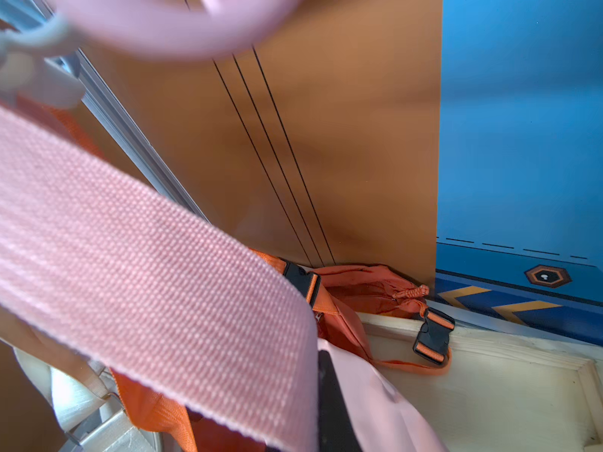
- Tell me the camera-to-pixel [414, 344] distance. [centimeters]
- about 36.2 cm
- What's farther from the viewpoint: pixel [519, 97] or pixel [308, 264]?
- pixel [308, 264]
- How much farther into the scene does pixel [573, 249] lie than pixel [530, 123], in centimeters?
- about 6.2 cm
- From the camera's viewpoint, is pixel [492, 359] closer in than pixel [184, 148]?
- yes
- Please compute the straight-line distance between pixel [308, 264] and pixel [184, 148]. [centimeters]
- about 36.3 cm
